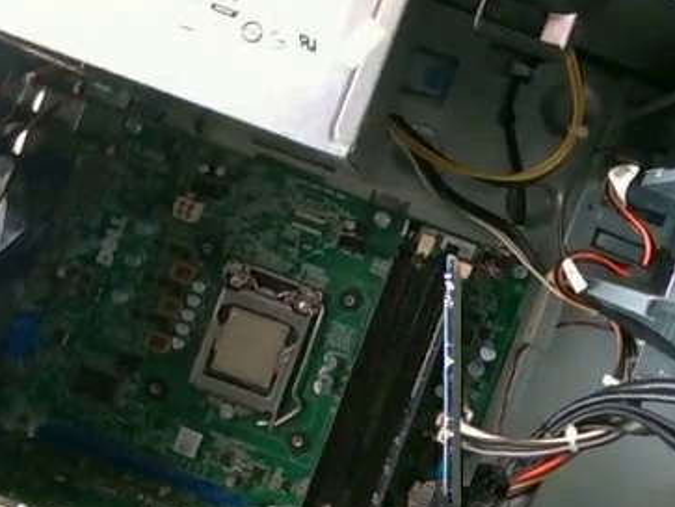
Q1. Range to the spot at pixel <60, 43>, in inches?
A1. I'd say 9.0 inches.

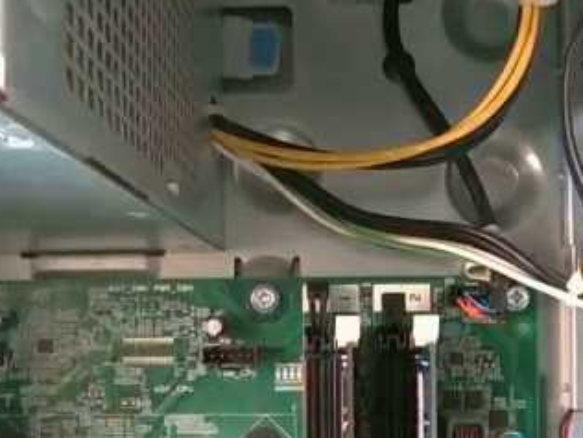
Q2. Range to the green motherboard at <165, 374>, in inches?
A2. I'd say 8.3 inches.

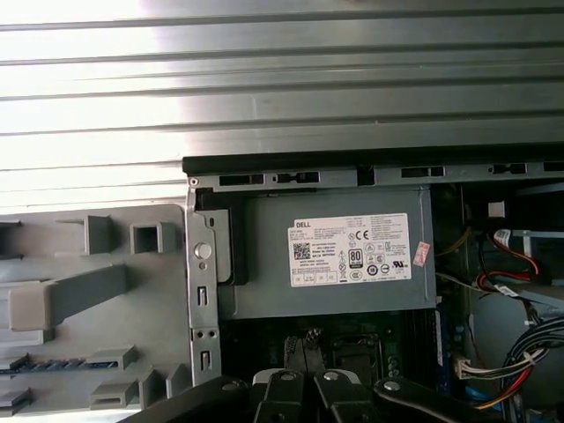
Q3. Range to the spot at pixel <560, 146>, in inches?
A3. I'd say 8.5 inches.

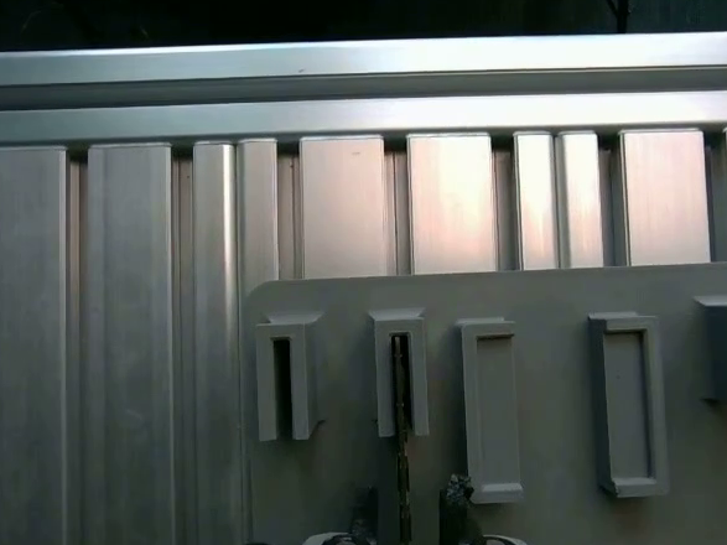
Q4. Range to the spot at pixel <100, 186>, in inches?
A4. I'd say 7.1 inches.

